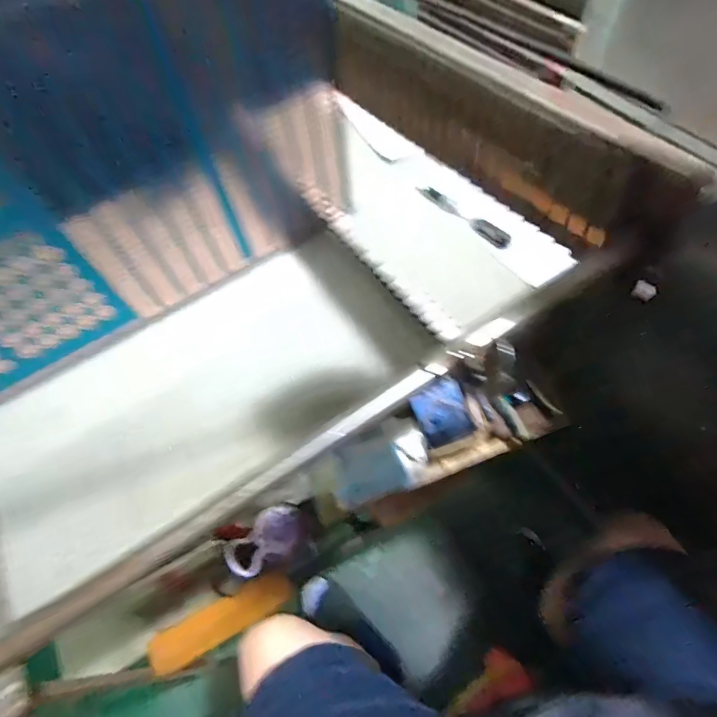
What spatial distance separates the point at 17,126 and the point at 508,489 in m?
0.90

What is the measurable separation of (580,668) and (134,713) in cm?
88.9

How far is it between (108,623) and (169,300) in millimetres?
623

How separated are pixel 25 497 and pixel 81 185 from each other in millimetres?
273

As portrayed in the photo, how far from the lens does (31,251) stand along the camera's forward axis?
14.11 inches

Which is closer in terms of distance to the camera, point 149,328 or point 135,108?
point 135,108

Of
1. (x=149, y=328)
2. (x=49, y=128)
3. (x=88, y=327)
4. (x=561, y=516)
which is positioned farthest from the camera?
(x=561, y=516)

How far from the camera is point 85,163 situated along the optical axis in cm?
35.1

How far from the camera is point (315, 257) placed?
50.6cm

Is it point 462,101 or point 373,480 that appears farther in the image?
point 373,480

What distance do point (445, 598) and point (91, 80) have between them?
1.03m

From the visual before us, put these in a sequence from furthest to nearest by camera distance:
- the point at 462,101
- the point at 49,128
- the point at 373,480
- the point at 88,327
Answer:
the point at 373,480, the point at 88,327, the point at 49,128, the point at 462,101

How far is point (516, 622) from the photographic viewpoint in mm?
878

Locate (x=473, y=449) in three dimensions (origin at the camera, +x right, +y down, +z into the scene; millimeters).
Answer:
(164, 130, 623)

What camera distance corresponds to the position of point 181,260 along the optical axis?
44.7 cm

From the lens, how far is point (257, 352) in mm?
485

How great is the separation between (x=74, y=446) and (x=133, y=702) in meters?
0.83

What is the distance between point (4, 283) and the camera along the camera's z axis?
36.4 cm

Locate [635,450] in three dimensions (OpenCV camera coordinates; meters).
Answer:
(0.430, 0.143, 0.682)

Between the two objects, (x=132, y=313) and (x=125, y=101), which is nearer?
(x=125, y=101)

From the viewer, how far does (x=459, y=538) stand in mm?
952

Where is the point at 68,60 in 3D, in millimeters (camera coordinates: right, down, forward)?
(-209, -216, 317)

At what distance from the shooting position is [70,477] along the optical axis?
15.90 inches
